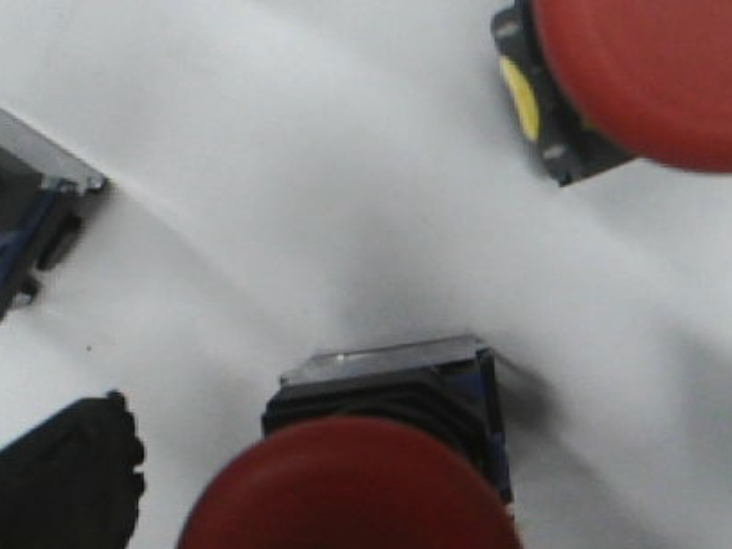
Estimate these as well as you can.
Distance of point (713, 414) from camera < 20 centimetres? Yes
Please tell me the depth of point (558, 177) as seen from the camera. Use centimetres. Approximately 12.6 centimetres
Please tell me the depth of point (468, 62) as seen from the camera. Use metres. Approximately 0.159 metres
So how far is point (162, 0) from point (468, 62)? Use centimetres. Approximately 5.7 centimetres
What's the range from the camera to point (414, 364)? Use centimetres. Approximately 14.1 centimetres
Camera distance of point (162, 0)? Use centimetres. Approximately 16.5 centimetres
